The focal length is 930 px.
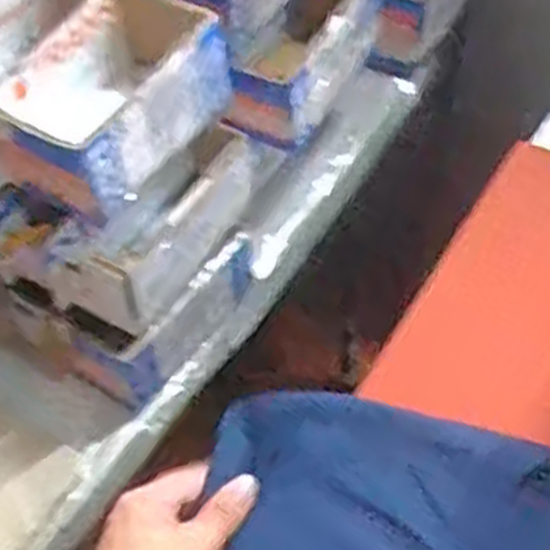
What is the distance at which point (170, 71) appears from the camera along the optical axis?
0.629 m

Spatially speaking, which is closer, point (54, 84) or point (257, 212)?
point (54, 84)

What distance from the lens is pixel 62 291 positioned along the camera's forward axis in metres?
0.684

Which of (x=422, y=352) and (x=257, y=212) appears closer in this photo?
(x=422, y=352)

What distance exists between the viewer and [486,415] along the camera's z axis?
1.911 ft

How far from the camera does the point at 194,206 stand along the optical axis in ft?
2.184

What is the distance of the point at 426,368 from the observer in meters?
0.596

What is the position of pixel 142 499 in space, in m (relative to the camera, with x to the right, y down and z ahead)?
(-0.075, 0.126, 0.515)

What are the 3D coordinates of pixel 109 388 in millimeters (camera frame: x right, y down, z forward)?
(-128, 87, 711)

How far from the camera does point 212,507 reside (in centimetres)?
53.1

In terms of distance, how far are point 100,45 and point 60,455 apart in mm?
311

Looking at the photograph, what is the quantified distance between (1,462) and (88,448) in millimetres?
72

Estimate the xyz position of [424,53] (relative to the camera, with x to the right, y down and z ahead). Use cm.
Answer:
(15.1, -22.3, 96.8)

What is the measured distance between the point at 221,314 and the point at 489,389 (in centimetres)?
25.9

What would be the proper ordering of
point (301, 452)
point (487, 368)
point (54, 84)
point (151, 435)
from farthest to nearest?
point (151, 435), point (54, 84), point (487, 368), point (301, 452)

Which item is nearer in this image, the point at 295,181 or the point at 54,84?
the point at 54,84

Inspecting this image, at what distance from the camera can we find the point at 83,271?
0.677m

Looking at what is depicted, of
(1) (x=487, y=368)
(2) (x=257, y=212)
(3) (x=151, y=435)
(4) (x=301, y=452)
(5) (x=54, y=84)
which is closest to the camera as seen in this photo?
(4) (x=301, y=452)

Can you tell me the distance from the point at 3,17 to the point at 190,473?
1.213 feet

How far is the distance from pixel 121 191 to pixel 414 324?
0.705 feet

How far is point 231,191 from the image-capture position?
0.711 meters

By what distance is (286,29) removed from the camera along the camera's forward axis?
0.831m

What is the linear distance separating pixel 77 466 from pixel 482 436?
1.059 ft
